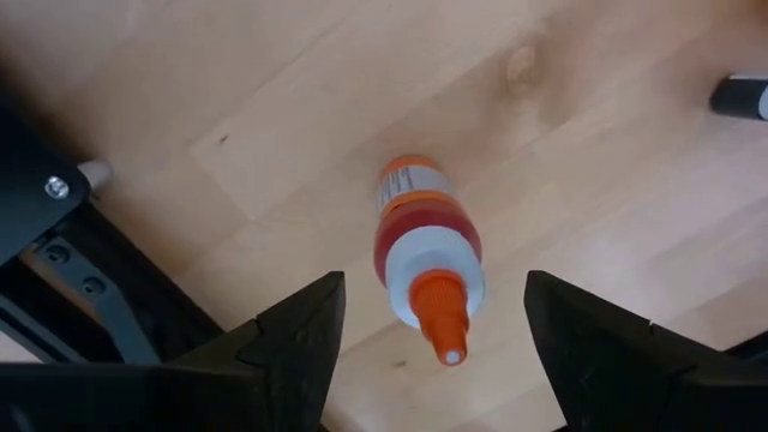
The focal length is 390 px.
Operator: Guess how far the orange-capped bottle at <423, 245> is from the lens.
[A] 11.1 cm
[B] 6.0 cm
Robot: A
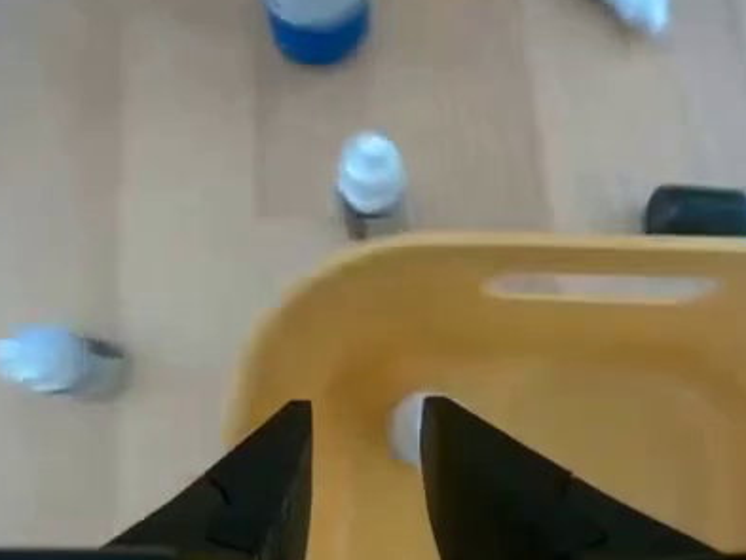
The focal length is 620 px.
Operator: Guess how far the small white-capped bottle is from the lens.
[A] 9.3 cm
[B] 17.6 cm
Robot: B
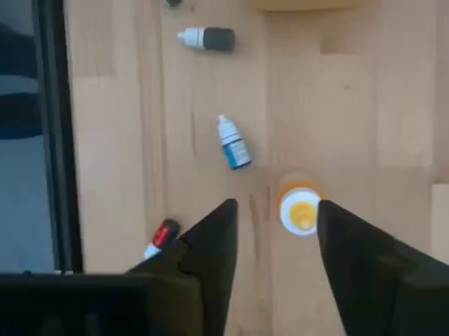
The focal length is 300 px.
Operator: Guess how far the blue-labelled dropper is from the lens.
[A] 14.6 cm
[B] 8.3 cm
[C] 4.7 cm
[D] 25.7 cm
Robot: D
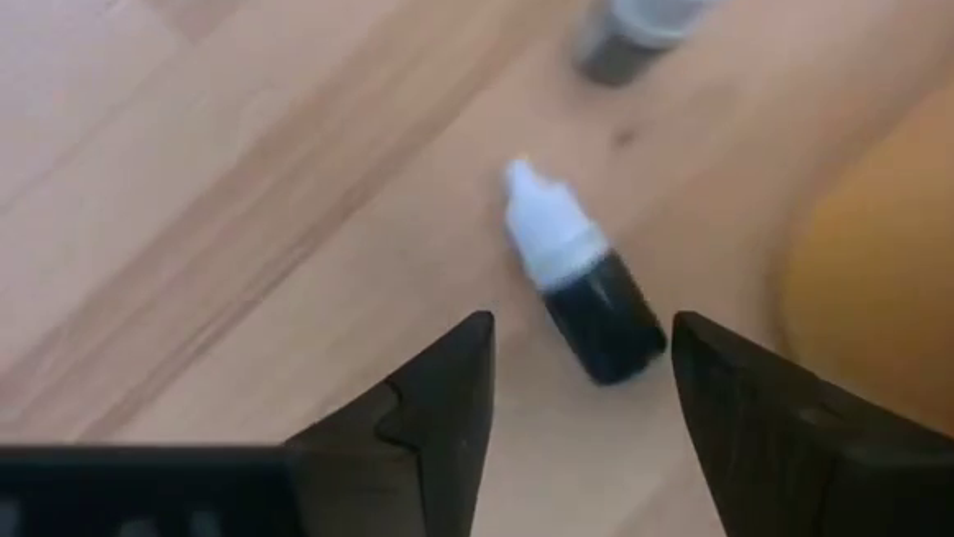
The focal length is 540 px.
Operator: Guess how far the fallen dropper at <578, 296> is from the lens.
[A] 23.0 cm
[B] 5.1 cm
[C] 10.8 cm
Robot: C
